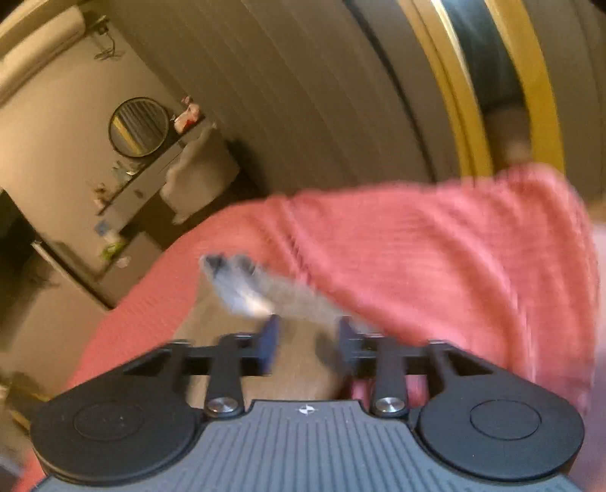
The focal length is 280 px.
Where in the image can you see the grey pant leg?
[299,363]

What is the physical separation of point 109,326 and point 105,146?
63.32 inches

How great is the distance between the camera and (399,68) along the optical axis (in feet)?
2.383

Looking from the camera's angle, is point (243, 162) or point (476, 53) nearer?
point (476, 53)

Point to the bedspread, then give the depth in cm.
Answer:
(436, 265), 24.0 cm

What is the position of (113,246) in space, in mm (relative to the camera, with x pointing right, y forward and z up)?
(-1355, 1596, 90)

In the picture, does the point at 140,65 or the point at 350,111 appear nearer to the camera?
the point at 350,111

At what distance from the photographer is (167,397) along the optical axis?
0.056 meters

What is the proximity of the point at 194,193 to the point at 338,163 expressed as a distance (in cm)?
82.0

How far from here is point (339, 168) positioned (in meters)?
1.314

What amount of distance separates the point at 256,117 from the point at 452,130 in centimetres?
103.5

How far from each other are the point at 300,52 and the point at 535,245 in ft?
3.542

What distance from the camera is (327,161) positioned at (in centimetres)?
133.5

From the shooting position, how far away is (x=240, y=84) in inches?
48.38

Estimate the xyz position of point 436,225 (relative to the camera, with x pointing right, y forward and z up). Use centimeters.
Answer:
(13.1, 27.1, 3.6)

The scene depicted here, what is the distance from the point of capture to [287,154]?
4.914 feet

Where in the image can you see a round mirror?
(138, 127)

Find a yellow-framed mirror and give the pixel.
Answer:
(492, 87)

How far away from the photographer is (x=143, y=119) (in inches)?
65.26

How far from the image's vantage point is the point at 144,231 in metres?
1.551

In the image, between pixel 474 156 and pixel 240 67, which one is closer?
pixel 474 156
